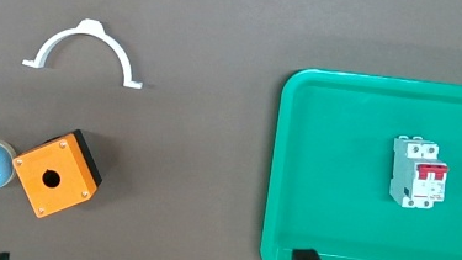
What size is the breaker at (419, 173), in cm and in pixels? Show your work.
Real size ≈ 7.8 cm
Edges: (416, 207), (422, 140)
Size in pixels = √((422 − 416)² + (207 − 140)²) = 67 px
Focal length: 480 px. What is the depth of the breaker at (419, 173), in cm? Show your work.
Depth = focal length × real size / size in pixels = 480 × 7.8 / 67 = 55.9 cm
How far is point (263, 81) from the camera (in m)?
0.60
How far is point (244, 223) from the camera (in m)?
0.62
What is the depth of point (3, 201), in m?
0.64
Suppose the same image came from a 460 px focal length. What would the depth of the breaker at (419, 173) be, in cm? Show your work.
Depth = focal length × real size / size in pixels = 460 × 7.8 / 67 = 53.6 cm
